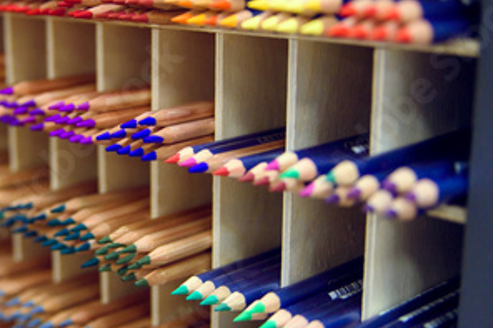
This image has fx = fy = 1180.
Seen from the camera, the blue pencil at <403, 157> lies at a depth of 38.5 cm.
